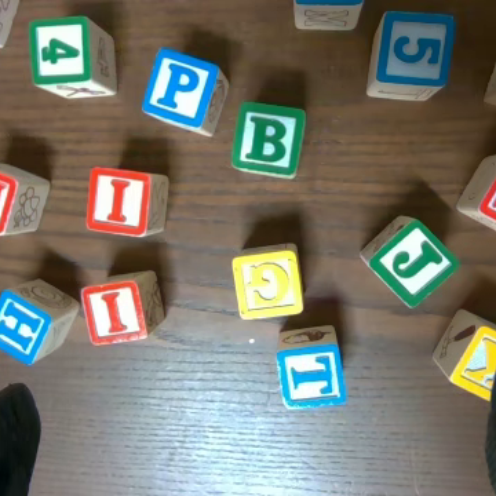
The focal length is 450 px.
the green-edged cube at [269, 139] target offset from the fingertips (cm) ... 0.8 to the right / 3.1 up / 13.2 forward
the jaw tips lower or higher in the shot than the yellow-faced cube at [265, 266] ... lower
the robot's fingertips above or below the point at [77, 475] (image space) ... above
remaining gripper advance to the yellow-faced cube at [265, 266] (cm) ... 11.4
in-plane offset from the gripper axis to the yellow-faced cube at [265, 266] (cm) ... 0.6 to the right / 2.4 down
